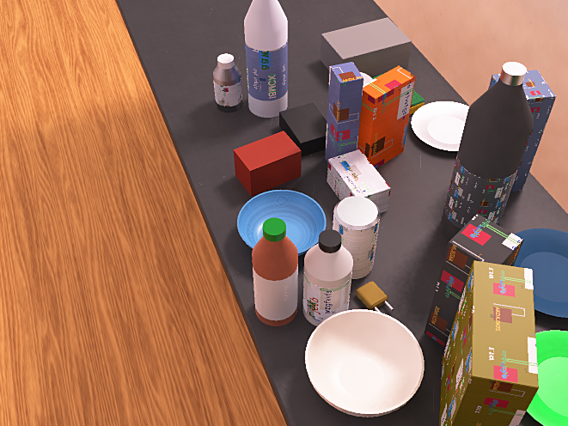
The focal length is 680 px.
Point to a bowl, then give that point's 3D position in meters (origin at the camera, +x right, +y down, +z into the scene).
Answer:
(288, 209), at (0.007, -0.006, 1.114)

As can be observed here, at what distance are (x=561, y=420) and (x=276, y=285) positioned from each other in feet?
1.32

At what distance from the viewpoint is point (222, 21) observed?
1.53m

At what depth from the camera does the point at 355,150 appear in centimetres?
114.8

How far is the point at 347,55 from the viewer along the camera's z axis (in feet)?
4.34

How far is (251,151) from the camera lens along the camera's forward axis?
1.14 m

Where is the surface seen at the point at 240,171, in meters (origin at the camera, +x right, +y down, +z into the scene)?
(-0.075, -0.071, 1.155)

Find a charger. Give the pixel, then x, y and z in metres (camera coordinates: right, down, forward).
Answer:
(372, 296), at (0.130, 0.123, 0.992)

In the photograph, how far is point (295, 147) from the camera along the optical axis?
3.762 feet

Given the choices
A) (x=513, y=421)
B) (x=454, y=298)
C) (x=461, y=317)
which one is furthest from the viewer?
(x=454, y=298)

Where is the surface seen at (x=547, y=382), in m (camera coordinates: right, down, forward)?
(0.353, 0.227, 0.908)

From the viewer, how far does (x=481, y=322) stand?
723 mm

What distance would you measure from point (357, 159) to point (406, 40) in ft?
1.18

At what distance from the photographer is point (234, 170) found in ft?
3.92

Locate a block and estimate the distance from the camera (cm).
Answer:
[267,162], 112.1 cm

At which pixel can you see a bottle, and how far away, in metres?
[326,278], 0.890 metres

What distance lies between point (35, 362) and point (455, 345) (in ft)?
3.86

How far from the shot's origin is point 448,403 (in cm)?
81.8

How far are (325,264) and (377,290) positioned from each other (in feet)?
0.49

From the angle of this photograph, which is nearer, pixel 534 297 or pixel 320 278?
pixel 320 278
